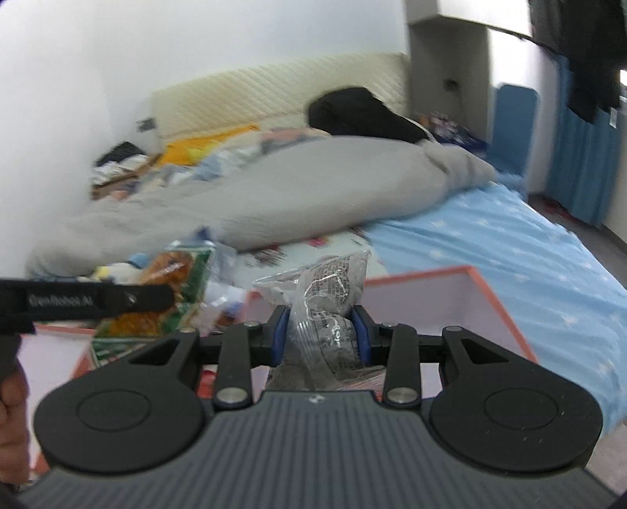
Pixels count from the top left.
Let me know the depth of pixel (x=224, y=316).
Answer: The camera is 49.2 centimeters from pixel (x=224, y=316).
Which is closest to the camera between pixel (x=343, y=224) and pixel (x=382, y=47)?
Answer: Pretty sure it's pixel (x=343, y=224).
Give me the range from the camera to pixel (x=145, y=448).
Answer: Somewhere near 3.5 centimeters.
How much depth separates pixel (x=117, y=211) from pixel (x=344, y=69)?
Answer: Something like 92.3 centimeters.
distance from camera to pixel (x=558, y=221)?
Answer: I'd estimate 160.0 centimeters.
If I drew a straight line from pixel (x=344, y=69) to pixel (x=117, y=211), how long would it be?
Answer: Looks like 162.8 centimeters.
